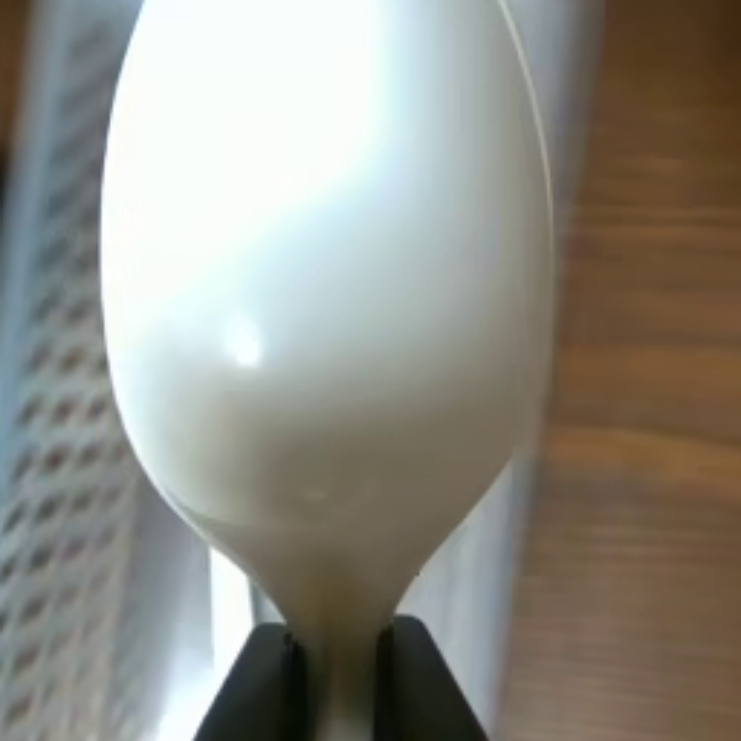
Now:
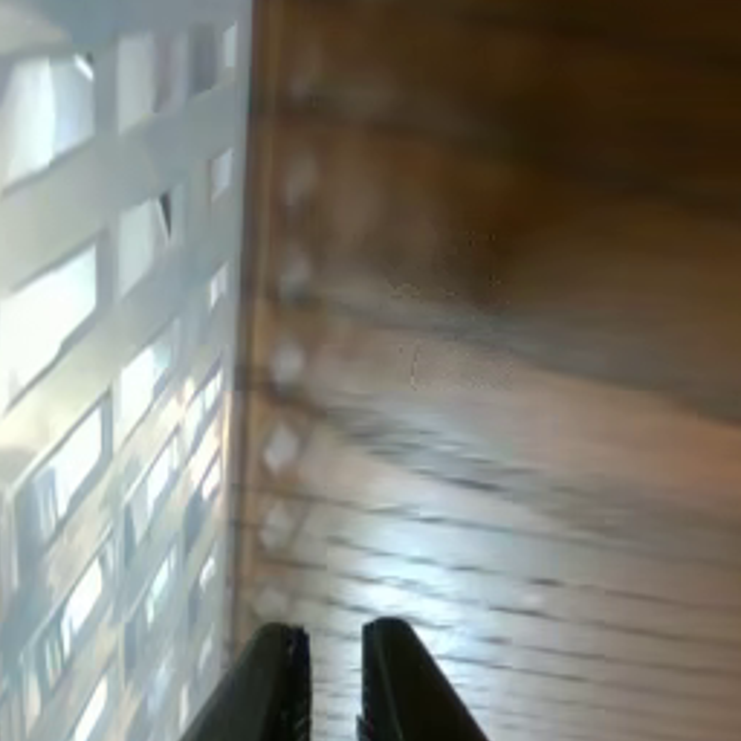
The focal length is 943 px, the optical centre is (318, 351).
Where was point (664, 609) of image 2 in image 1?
[562, 523]
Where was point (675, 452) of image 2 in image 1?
[556, 440]
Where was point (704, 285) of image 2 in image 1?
[557, 362]
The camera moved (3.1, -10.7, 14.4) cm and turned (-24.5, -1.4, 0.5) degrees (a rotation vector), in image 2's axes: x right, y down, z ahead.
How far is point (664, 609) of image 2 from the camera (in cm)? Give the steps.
Match in image 1: (562, 523)
Lens distortion: small
Without the rotation = (562, 523) rotated by (24.5, 1.4, -0.5) degrees = (591, 110)
Parallax in y = 110 - 609 = -499 px
Pixels from centre = 110 - 351 = -241 px
Depth = (focal length · move down - pixels from centre · move ahead) / parallax = (943 · (-10.7) - (-241) · 14.4) / (-499) = (-10090.1 - (-3470.4)) / (-499) = -6619.7 / (-499) = 13.3 cm
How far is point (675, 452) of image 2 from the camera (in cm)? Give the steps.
Match in image 1: (556, 440)
Lens distortion: small
Without the rotation = (556, 440) rotated by (24.5, 1.4, -0.5) degrees = (594, 21)
Parallax in y = 21 - 452 = -431 px
Pixels from centre = 21 - 351 = -330 px
Depth = (focal length · move down - pixels from centre · move ahead) / parallax = (943 · (-10.7) - (-330) · 14.4) / (-431) = (-10090.1 - (-4752)) / (-431) = -5338.1 / (-431) = 12.4 cm
